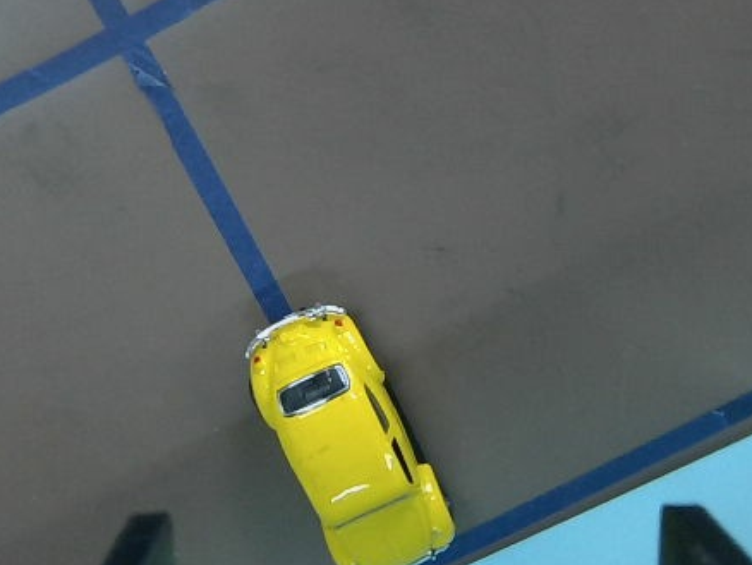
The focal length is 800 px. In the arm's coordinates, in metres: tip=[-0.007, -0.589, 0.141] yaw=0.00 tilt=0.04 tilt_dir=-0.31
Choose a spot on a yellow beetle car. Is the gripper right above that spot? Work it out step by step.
Yellow beetle car: pixel (316, 376)
Spot straight below the gripper: (370, 351)
Gap right in the image: about -0.020 m
Gap up in the image: about -0.005 m
Image right, in the arm's axes = (cos(yaw), sin(yaw)) = (cos(0.00), sin(0.00)) = (1.000, 0.000)
Image up, in the arm's axes = (-sin(yaw), cos(yaw)) = (0.000, 1.000)
Move = gap right * image right + gap up * image up = -0.020 * (1.000, 0.000) + (-0.005) * (0.000, 1.000) = (-0.020, -0.005) m
Target = tip + move = (-0.007, -0.589) + (-0.020, -0.005) = (-0.027, -0.594) m
Distance to move = sqrt((-0.020)^2 + (-0.005)^2) = 0.021 m
Lined up (within 0.02 m)? 0.021 >= 0.02, so no
